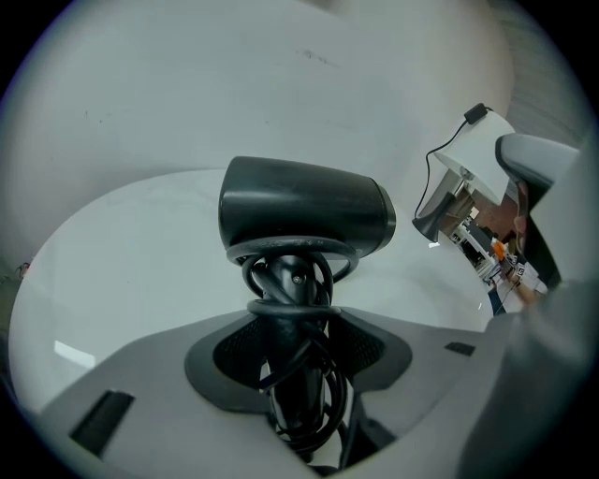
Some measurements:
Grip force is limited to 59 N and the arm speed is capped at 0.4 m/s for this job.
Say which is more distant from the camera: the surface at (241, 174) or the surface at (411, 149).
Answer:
the surface at (411, 149)
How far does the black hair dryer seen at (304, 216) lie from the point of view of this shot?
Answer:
83mm
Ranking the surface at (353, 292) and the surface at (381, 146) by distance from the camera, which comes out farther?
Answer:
the surface at (381, 146)
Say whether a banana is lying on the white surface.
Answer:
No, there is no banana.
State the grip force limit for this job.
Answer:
59 N
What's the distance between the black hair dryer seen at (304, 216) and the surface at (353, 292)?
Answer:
148mm
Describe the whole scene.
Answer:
A black hair dryer with its cord wound around the handle is at the centre, between the grey and black jaws of a gripper. Behind it are a smooth white surface and a pale wall. At the right are a white cylindrical object with a black cord and a cluttered part of the room.
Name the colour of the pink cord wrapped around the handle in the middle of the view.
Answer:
Black
